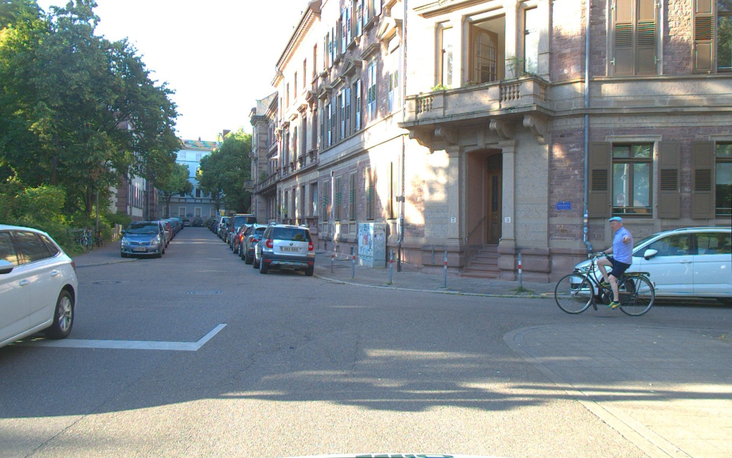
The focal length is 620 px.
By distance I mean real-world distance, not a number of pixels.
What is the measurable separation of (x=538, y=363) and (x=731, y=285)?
8.70 metres

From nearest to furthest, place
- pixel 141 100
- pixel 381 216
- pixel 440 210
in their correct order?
1. pixel 440 210
2. pixel 381 216
3. pixel 141 100

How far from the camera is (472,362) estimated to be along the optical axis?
6.55 meters

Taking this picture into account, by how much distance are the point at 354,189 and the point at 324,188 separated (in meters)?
6.33

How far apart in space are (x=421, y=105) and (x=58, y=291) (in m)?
14.0

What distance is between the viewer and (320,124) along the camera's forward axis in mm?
35227

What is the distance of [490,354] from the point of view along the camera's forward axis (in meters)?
6.94

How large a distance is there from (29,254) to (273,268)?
42.3 feet

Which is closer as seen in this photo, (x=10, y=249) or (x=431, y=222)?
(x=10, y=249)

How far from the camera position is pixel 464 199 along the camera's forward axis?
19.9 meters

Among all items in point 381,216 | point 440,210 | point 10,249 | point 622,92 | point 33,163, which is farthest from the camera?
point 33,163

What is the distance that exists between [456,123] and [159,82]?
23511 millimetres

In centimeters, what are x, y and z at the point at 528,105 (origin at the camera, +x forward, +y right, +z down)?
(1712, 437, -318)

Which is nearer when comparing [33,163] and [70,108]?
[33,163]

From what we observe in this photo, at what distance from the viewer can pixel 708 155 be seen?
16.6 m

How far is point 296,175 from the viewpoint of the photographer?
139 feet

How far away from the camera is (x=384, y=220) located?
907 inches

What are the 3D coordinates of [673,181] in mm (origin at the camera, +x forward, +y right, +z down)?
(16789, 8229, -1135)

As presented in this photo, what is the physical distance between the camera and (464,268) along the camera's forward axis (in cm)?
1958

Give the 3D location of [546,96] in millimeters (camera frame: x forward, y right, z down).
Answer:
(17590, 5002, -3502)

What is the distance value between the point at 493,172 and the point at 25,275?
16287mm

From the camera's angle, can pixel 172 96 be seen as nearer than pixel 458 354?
No

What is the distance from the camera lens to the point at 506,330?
337 inches
